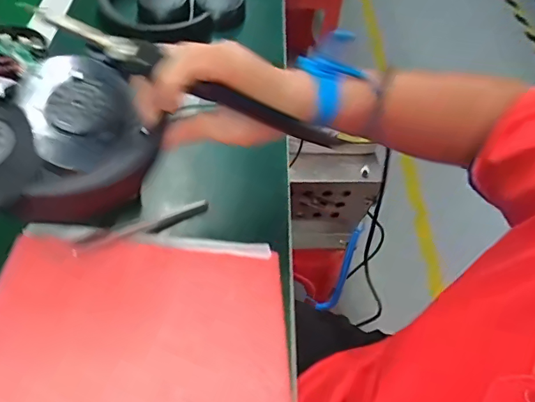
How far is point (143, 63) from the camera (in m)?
0.270
